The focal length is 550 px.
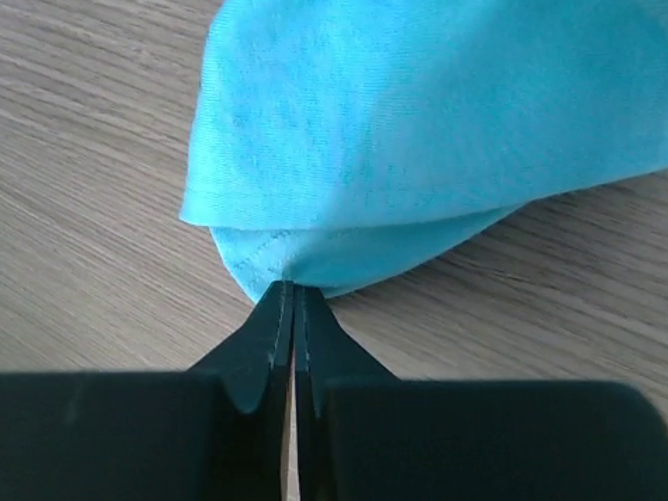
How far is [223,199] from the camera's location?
0.135m

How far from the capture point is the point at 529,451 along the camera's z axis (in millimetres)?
33

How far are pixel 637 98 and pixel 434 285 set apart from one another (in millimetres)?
58

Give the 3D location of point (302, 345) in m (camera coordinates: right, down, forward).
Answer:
(-0.006, 0.017, 0.099)

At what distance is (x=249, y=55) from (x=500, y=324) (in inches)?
3.24

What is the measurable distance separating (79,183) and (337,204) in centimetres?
10.5

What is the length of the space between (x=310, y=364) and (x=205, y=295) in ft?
0.295

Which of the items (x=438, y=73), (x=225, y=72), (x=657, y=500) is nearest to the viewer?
(x=657, y=500)

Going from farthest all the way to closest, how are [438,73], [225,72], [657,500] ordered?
[225,72] → [438,73] → [657,500]

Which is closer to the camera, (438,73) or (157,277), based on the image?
(438,73)

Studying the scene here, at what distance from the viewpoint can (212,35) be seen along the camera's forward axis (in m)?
0.121

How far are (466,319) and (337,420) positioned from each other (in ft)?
0.332

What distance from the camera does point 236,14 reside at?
11.4 centimetres

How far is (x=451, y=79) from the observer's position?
0.101 metres

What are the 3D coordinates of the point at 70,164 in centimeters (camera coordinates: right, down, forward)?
(-8.7, -2.8, 17.6)

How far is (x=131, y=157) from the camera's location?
16.2 cm

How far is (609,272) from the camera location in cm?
11.2

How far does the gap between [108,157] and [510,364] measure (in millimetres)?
129

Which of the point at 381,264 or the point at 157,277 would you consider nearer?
the point at 381,264

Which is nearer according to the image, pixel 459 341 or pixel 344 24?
pixel 344 24

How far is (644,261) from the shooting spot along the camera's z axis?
4.26 inches

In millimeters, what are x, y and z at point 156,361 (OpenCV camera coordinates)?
(-65, 41, 200)

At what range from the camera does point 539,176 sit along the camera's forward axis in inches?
4.05
